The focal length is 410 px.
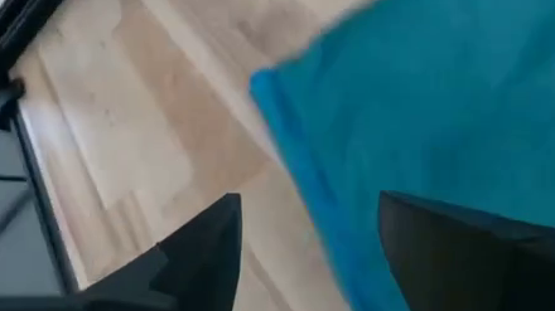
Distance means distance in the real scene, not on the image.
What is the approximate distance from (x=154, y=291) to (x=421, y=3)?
0.224 metres

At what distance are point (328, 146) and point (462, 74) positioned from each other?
3.14 inches

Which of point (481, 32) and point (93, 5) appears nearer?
point (481, 32)

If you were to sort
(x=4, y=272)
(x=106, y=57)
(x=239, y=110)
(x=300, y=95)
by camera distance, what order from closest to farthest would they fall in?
1. (x=300, y=95)
2. (x=239, y=110)
3. (x=106, y=57)
4. (x=4, y=272)

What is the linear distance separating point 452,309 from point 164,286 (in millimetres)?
50

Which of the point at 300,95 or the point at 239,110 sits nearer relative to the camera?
the point at 300,95

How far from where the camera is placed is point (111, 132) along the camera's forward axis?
34.6 cm

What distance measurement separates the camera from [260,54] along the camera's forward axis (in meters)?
0.287

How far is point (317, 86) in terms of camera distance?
9.82 inches

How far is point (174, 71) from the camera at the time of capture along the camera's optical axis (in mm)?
327

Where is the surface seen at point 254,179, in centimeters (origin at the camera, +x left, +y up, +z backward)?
(1.5, -1.5, -26.4)

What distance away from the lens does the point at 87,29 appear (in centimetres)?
40.8

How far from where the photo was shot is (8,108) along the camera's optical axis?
43.9cm

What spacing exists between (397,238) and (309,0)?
0.222m

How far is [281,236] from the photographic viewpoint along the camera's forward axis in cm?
24.2

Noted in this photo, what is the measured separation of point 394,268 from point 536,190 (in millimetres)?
119

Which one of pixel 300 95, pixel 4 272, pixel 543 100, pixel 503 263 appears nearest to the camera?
pixel 503 263

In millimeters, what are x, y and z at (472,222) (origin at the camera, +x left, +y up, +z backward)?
(-36, -12, -77)

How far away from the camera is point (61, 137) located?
38.1 centimetres

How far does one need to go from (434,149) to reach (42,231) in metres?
0.327

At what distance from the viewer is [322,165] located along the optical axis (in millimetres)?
235

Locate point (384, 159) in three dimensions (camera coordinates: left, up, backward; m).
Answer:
(-0.057, -0.002, -0.219)

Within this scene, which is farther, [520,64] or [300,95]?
[300,95]
